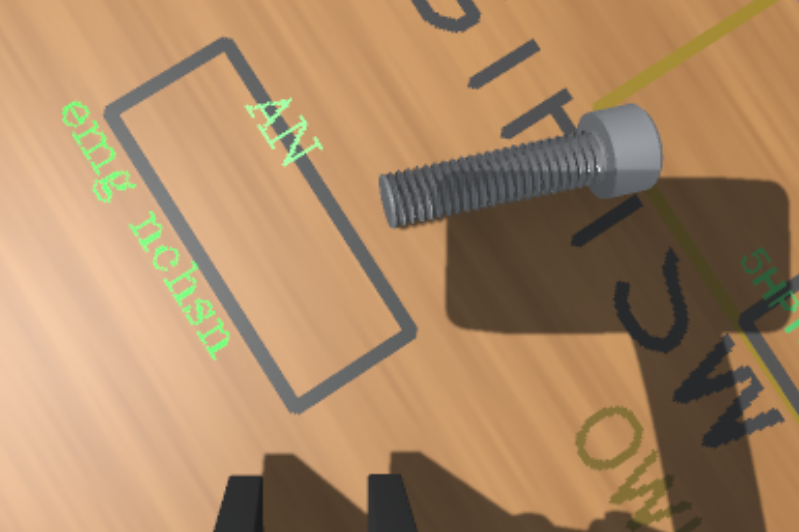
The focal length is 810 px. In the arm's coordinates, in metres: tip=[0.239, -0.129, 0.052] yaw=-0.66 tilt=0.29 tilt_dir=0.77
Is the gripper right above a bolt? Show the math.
Bolt: pixel (584, 158)
Going straight down, the gripper lands at: (312, 498)
Offset right in the picture ~ 0.046 m
Offset up in the picture ~ 0.058 m
Picture right, in the arm's axes = (cos(yaw), sin(yaw)) = (cos(-0.66), sin(-0.66)) = (0.790, -0.613)
Picture up, in the arm's axes = (-sin(yaw), cos(yaw)) = (0.613, 0.790)
Move = offset right * picture right + offset up * picture up = 0.046 * (0.790, -0.613) + 0.058 * (0.613, 0.790) = (0.072, 0.018) m
Goal = tip + move = (0.239, -0.129) + (0.072, 0.018) = (0.311, -0.111) m
Distance to move = sqrt(0.072**2 + 0.018**2) = 0.074 m
Lined up (within 0.02 m)? 0.074 >= 0.02, so no
